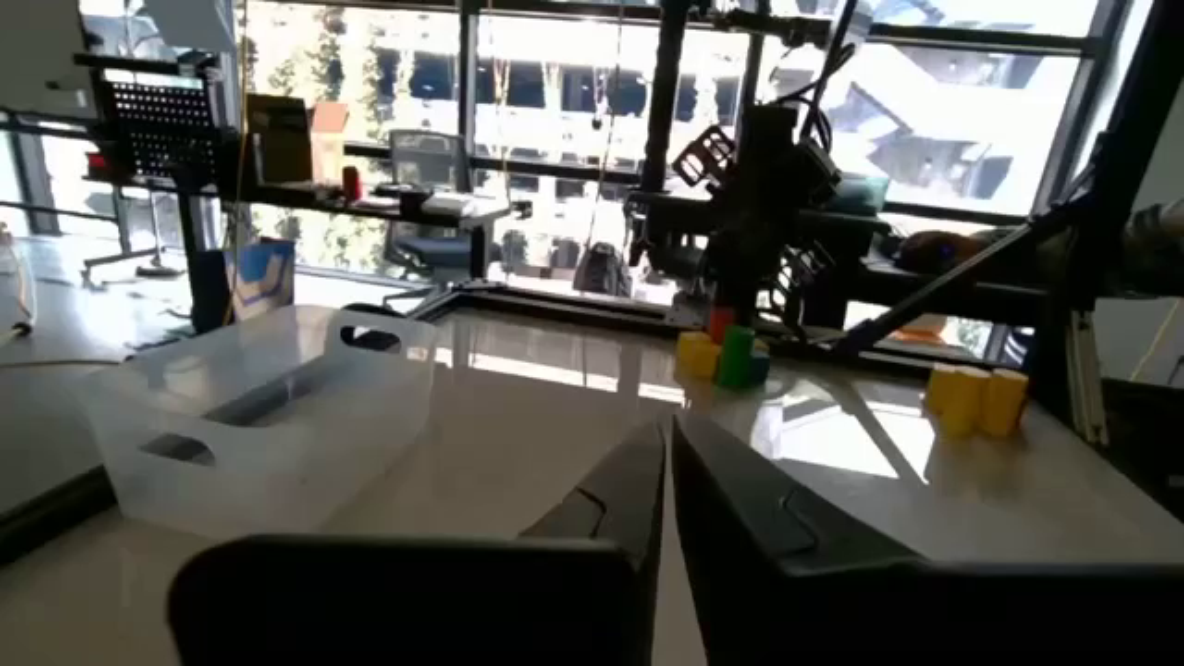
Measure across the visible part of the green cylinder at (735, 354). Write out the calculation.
True size ≈ 6.5 cm
Opposite edges: (732, 386), (739, 326)
Apparent size = √((739 - 732)² + (386 - 326)²) = 60 px
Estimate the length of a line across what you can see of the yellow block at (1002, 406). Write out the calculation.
True size ≈ 6.6 cm
Opposite edges: (995, 436), (1011, 371)
Apparent size = √((1011 - 995)² + (436 - 371)²) = 67 px
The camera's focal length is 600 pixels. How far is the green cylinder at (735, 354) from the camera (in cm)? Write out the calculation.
Distance = focal length · true size / apparent size = 600 · 6.5 / 60 = 65.0 cm
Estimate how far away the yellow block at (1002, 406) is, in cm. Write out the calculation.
Distance = focal length · true size / apparent size = 600 · 6.6 / 67 = 59.1 cm
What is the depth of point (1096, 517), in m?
0.456
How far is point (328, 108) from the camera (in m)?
2.486
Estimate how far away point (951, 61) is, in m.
3.136
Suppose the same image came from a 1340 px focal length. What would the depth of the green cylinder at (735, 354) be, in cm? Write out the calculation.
Distance = focal length · true size / apparent size = 1340 · 6.5 / 60 = 145.2 cm
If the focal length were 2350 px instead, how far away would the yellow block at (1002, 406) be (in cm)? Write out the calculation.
Distance = focal length · true size / apparent size = 2350 · 6.6 / 67 = 231.5 cm
